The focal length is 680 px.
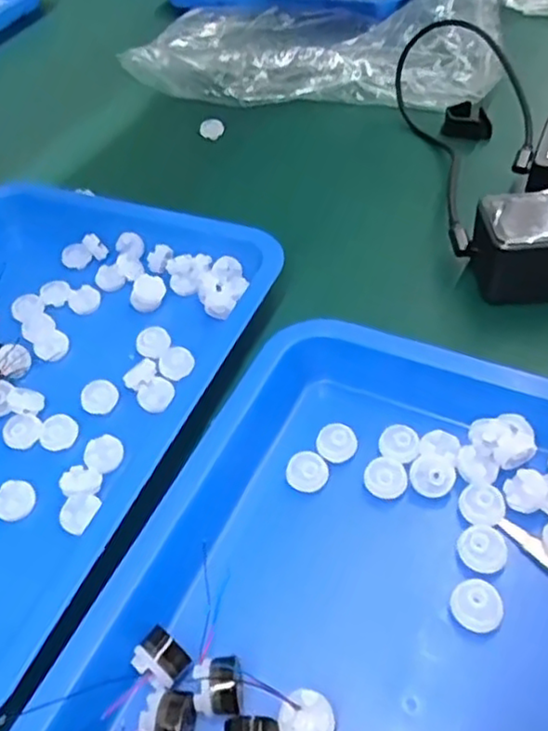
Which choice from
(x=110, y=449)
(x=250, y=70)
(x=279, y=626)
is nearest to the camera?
(x=279, y=626)

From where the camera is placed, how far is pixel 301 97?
610mm

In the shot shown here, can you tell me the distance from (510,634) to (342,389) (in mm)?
149

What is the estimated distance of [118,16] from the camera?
1.233 meters

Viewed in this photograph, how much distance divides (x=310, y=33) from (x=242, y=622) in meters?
0.630

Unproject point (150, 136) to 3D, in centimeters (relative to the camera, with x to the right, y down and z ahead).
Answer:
(-11.1, -20.6, 59.2)

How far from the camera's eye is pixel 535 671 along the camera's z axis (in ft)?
0.953

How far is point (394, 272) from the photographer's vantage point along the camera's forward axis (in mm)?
512

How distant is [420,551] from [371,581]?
2.8cm

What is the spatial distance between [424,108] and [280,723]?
50.9 cm

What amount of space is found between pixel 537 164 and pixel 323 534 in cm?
28.1

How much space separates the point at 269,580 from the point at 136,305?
0.669 ft

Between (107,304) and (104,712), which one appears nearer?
(104,712)

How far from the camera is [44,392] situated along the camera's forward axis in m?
0.407

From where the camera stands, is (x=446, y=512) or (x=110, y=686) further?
(x=446, y=512)

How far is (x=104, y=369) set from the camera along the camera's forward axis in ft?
1.379

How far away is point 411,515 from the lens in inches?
13.59

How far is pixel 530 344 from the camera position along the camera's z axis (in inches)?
16.31

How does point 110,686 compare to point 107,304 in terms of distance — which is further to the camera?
point 107,304

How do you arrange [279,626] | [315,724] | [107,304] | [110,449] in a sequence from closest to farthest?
[315,724] → [279,626] → [110,449] → [107,304]

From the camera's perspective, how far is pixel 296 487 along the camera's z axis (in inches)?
13.79

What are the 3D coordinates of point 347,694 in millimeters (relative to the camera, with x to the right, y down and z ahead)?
(30, 135, 294)

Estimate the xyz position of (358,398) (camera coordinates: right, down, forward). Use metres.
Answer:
(0.048, 0.018, 0.389)
